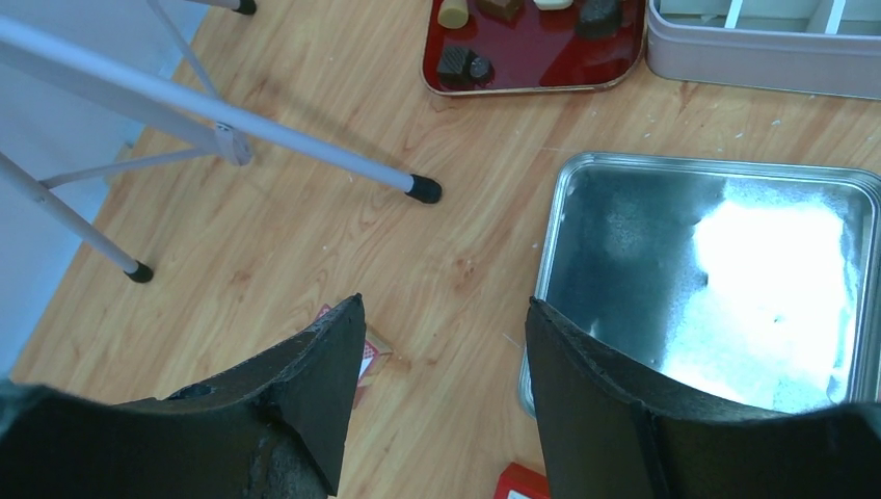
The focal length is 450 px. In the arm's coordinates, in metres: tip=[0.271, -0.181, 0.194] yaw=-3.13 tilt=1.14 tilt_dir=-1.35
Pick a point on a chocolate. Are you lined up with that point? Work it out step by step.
Chocolate: pixel (601, 25)
Going straight down, the gripper lands at: (550, 328)
Error right in the image: about 0.047 m
Error up in the image: about 0.212 m
Image right, in the arm's axes = (cos(yaw), sin(yaw)) = (cos(-3.13), sin(-3.13)) = (-1.000, -0.012)
Image up, in the arm's axes = (-sin(yaw), cos(yaw)) = (0.012, -1.000)
Move = error right * image right + error up * image up = 0.047 * (-1.000, -0.012) + 0.212 * (0.012, -1.000) = (-0.044, -0.213) m
Target = tip + move = (0.271, -0.181) + (-0.044, -0.213) = (0.227, -0.394) m
Distance to move = sqrt((-0.044)^2 + (-0.213)^2) = 0.217 m
Lined up (within 0.02 m)? 0.217 >= 0.02, so no
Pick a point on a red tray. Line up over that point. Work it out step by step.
Red tray: pixel (545, 61)
Going straight down, the gripper lands at: (550, 328)
Error right in the image: about 0.006 m
Error up in the image: about 0.199 m
Image right, in the arm's axes = (cos(yaw), sin(yaw)) = (cos(-3.13), sin(-3.13)) = (-1.000, -0.012)
Image up, in the arm's axes = (-sin(yaw), cos(yaw)) = (0.012, -1.000)
Move = error right * image right + error up * image up = 0.006 * (-1.000, -0.012) + 0.199 * (0.012, -1.000) = (-0.004, -0.199) m
Target = tip + move = (0.271, -0.181) + (-0.004, -0.199) = (0.267, -0.380) m
Distance to move = sqrt((-0.004)^2 + (-0.199)^2) = 0.199 m
Lined up before moving (within 0.02 m)? 0.199 >= 0.02, so no
